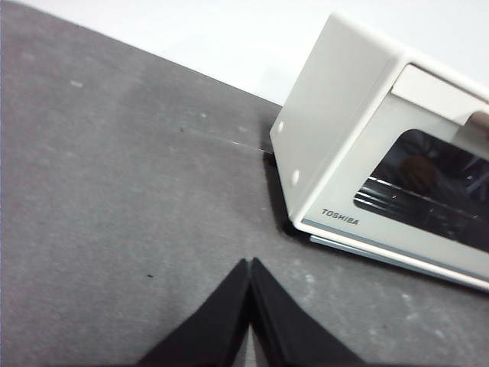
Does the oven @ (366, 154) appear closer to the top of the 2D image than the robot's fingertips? yes
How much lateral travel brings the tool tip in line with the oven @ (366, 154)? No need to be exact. 10 centimeters right
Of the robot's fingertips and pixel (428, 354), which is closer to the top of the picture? the robot's fingertips
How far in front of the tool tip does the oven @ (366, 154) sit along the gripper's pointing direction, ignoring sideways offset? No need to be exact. 18 centimeters
